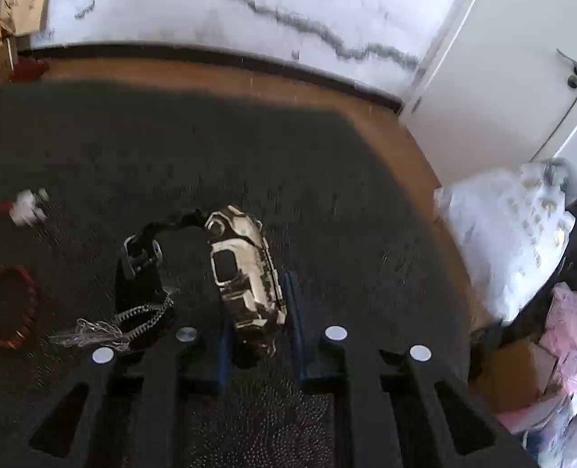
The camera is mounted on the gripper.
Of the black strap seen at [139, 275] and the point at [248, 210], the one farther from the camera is the point at [248, 210].
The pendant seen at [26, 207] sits 147 millimetres from the camera.
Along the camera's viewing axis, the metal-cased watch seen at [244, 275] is 84 millimetres out.
